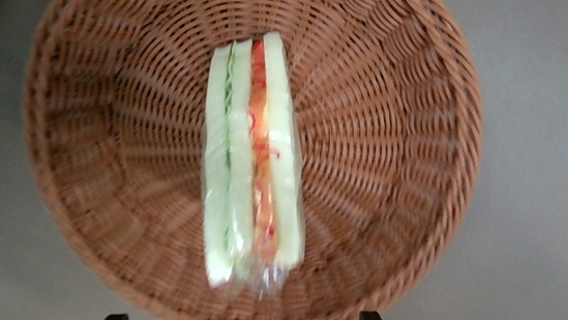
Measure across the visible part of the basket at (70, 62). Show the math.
Physical size ~ 28.6 cm
Edges: (26, 124), (481, 124)
Apparent size = 481 - 26 = 455 px
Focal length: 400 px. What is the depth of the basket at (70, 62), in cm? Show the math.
Depth = focal length * physical size / apparent size = 400 * 28.6 / 455 = 25.1 cm
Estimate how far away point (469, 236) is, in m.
0.331
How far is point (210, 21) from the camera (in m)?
0.272
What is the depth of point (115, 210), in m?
0.302
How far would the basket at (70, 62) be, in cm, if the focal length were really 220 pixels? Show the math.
Depth = focal length * physical size / apparent size = 220 * 28.6 / 455 = 13.8 cm
